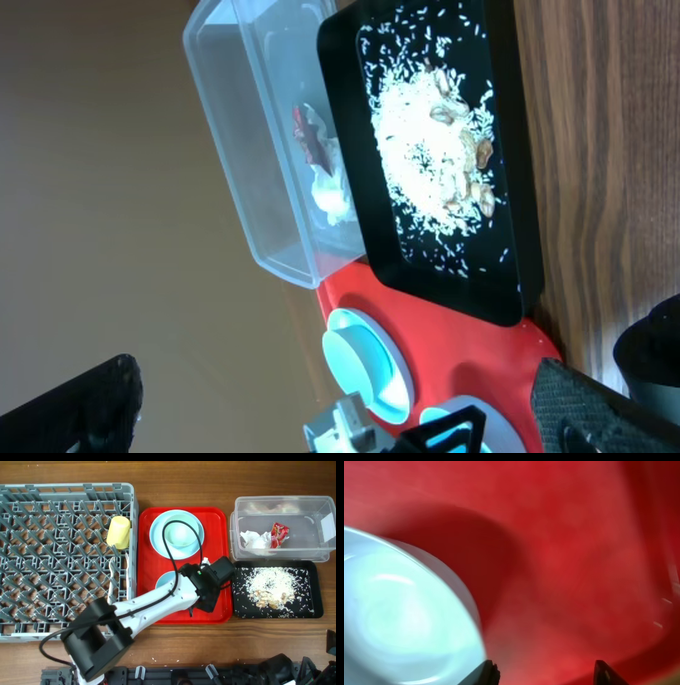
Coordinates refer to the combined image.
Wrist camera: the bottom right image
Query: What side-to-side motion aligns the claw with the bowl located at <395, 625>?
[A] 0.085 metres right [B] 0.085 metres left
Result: B
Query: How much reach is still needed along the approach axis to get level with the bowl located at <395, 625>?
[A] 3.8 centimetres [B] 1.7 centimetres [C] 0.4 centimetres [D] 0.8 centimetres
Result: A
